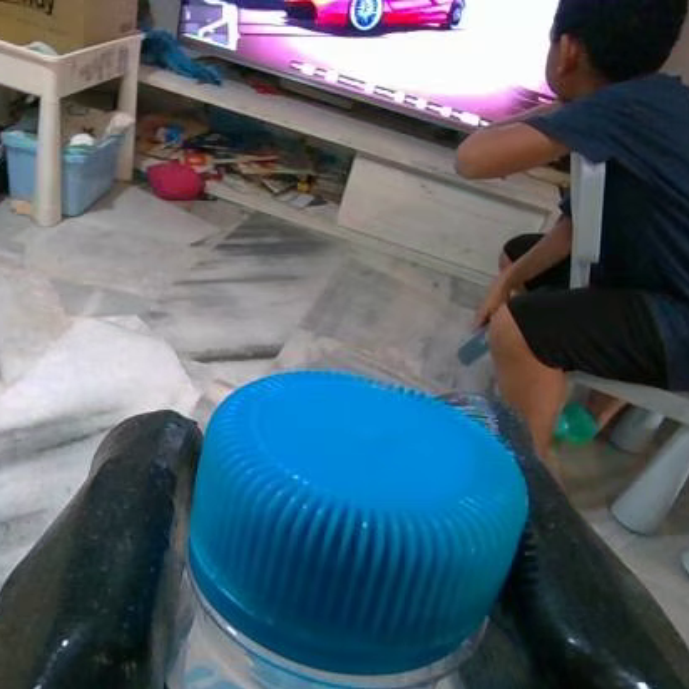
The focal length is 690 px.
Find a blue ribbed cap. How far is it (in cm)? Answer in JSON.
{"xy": [362, 510], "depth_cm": 5.6}
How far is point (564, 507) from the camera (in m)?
0.08
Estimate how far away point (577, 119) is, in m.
0.98
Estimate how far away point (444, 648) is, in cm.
6.4
